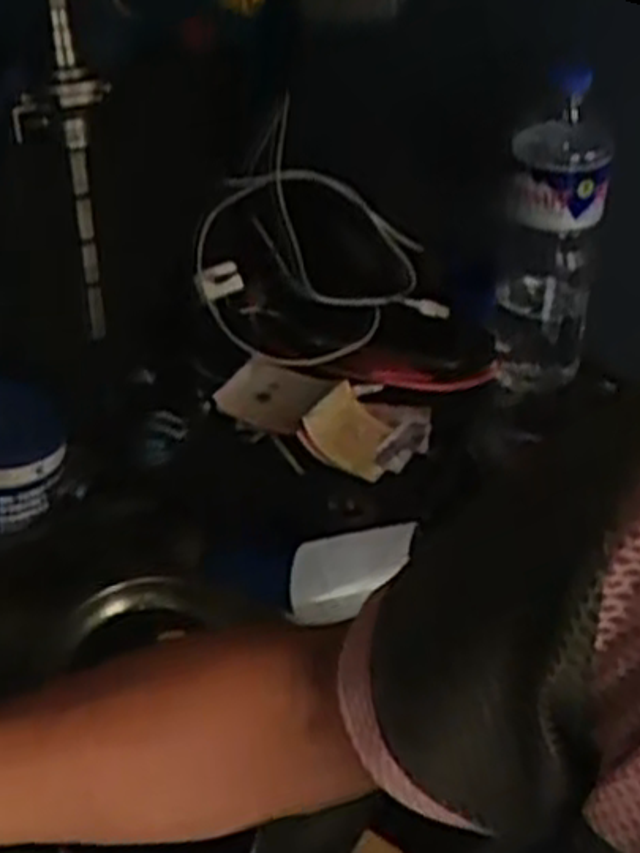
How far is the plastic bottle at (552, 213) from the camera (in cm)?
102.8
